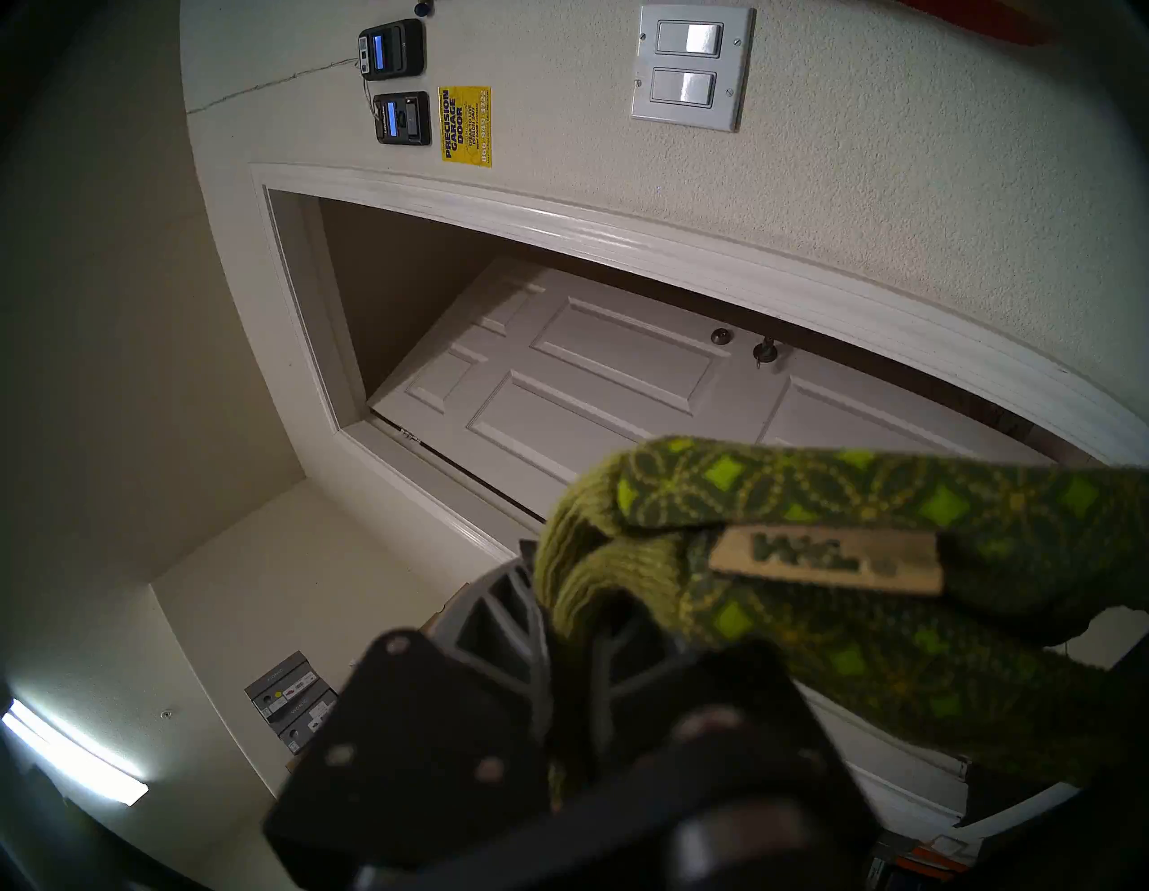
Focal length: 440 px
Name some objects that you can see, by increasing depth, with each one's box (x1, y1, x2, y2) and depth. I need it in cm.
white double light switch: [632, 4, 754, 131]; 35.8 cm
black wall control: [358, 18, 425, 80]; 51.2 cm
yellow sticker: [439, 86, 491, 167]; 54.8 cm
black wall control: [373, 91, 431, 145]; 58.0 cm
white panel door: [372, 258, 1046, 517]; 139.2 cm

